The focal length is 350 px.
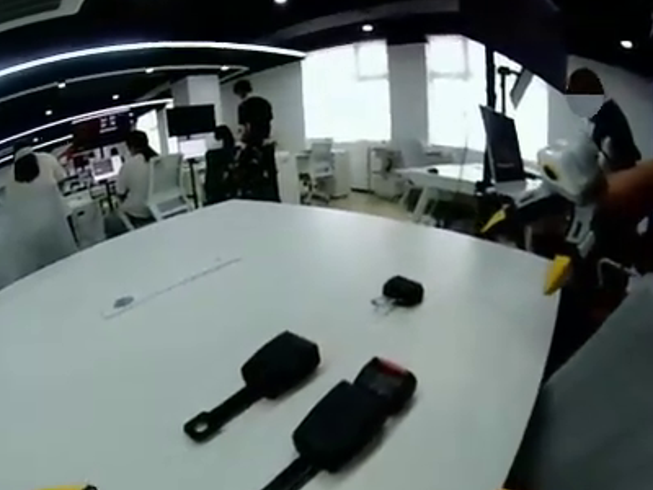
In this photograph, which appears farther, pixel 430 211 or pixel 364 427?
pixel 430 211

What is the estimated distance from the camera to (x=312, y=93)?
528.8cm

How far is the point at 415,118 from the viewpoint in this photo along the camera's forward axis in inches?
171.35

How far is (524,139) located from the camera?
354.1 cm

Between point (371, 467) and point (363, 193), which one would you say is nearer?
point (371, 467)

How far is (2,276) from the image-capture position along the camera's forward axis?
27.82 inches

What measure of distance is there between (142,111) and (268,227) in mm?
6092

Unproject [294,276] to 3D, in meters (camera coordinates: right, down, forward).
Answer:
(-0.053, 0.053, 0.578)

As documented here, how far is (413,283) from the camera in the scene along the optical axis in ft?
1.60

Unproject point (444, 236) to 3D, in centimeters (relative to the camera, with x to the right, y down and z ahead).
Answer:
(28.0, -3.0, 79.5)

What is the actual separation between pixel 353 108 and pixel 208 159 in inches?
110.36

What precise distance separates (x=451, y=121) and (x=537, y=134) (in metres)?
1.11

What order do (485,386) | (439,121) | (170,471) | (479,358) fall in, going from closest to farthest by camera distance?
(170,471)
(485,386)
(479,358)
(439,121)

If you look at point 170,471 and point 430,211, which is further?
point 430,211

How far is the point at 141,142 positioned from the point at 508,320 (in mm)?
2866

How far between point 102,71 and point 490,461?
19.801ft

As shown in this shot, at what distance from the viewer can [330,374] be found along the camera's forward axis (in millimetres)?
338

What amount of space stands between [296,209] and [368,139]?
411.5 centimetres

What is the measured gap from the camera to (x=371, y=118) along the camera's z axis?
476.3cm

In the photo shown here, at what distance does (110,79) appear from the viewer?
4541mm

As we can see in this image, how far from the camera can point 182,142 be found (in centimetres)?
372.1

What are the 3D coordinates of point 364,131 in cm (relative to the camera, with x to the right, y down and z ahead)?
(57.1, -167.2, 486.4)

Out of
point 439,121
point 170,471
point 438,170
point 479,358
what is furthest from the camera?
point 439,121
